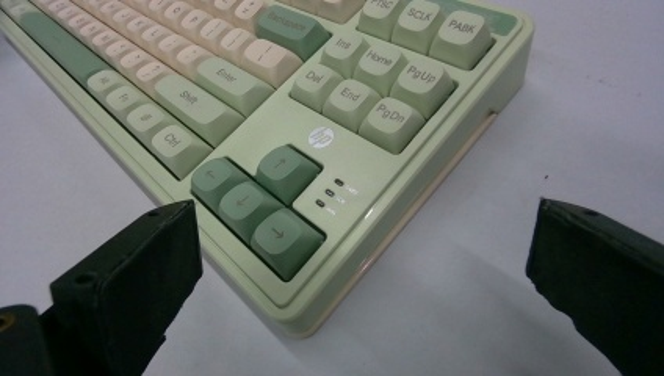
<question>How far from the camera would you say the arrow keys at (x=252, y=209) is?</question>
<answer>11.3 centimetres</answer>
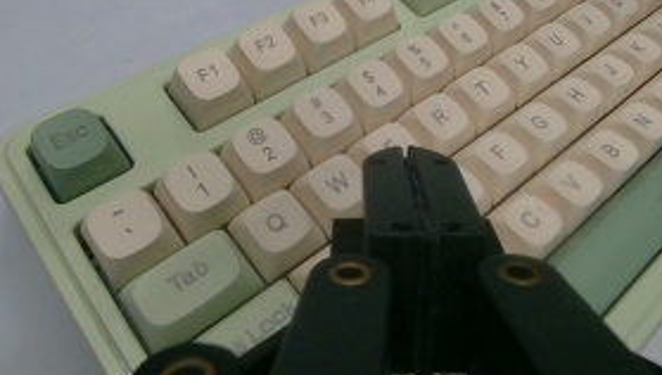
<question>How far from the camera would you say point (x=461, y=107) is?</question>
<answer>14.9 centimetres</answer>
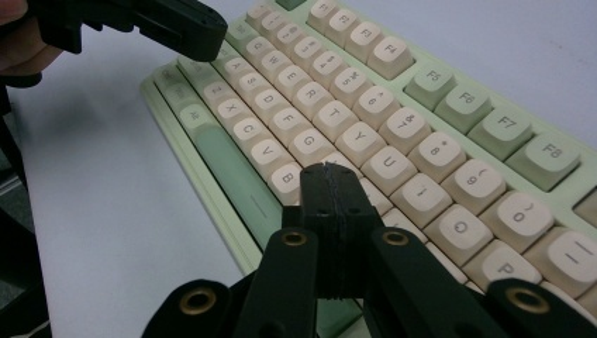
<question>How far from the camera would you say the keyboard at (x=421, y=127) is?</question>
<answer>13.4 centimetres</answer>
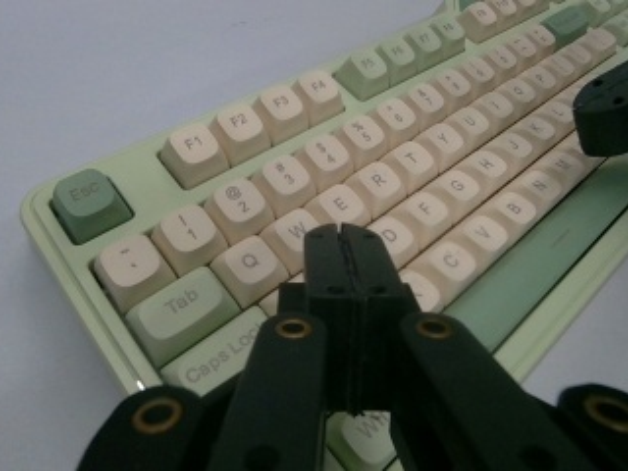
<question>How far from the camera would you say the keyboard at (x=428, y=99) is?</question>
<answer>18.0 centimetres</answer>
